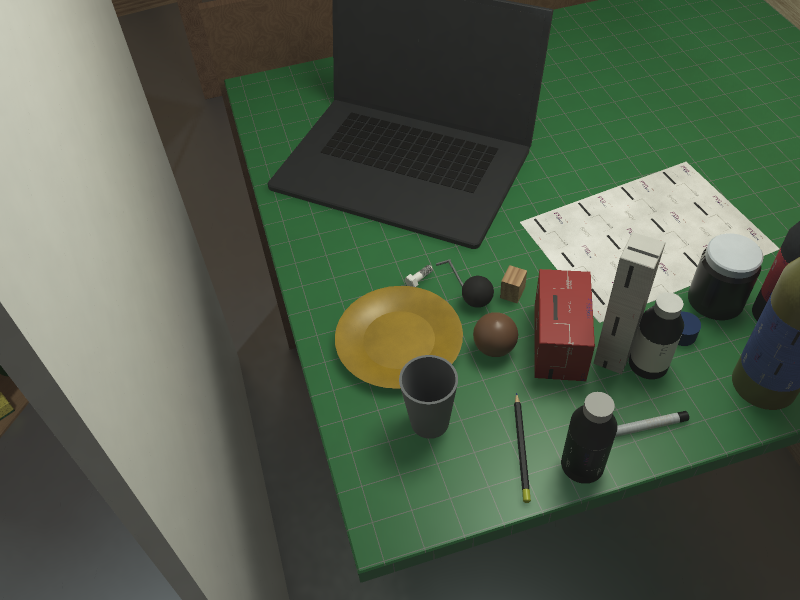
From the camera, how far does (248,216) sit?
2.387 m

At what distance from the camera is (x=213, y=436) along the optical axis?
1.101 meters

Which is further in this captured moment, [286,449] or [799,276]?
[286,449]

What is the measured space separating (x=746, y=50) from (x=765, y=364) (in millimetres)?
764

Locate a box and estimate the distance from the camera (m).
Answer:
[563,325], 0.931 m

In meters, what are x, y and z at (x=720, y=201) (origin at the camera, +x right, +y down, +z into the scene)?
(0.477, -0.147, 1.157)

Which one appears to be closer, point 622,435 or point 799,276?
point 799,276

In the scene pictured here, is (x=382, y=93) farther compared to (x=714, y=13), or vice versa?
(x=714, y=13)

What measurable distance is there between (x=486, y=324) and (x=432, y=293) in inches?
4.51

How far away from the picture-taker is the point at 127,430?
59.6 cm

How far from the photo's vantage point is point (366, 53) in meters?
1.264

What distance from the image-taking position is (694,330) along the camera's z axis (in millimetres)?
980

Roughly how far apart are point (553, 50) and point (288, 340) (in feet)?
3.285

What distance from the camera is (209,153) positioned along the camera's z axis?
258.8 centimetres

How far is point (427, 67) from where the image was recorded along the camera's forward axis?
123.3cm

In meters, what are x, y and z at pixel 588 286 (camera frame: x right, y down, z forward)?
(0.234, -0.017, 0.967)

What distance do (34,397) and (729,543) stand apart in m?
1.595

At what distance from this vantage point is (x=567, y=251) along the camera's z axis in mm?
1107
